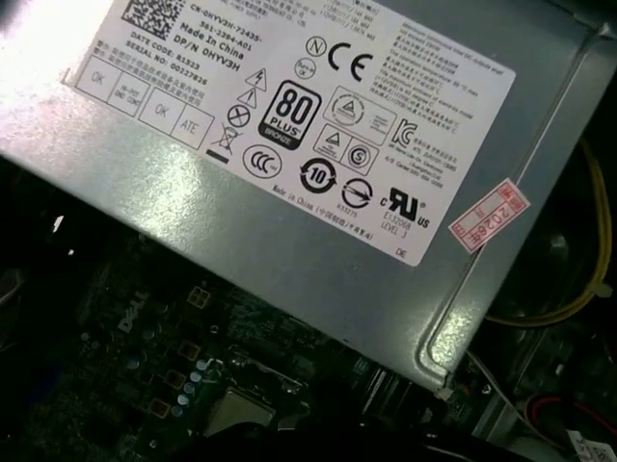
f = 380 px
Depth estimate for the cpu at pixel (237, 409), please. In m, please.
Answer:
0.210 metres
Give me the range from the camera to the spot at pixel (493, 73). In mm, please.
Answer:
73 millimetres
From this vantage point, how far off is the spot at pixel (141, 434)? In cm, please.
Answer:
21.8 centimetres
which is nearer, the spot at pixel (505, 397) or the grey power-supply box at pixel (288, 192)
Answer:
The grey power-supply box at pixel (288, 192)
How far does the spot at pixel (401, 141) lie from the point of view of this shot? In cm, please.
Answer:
7.4 centimetres
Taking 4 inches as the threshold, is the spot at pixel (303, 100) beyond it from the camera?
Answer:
Nope
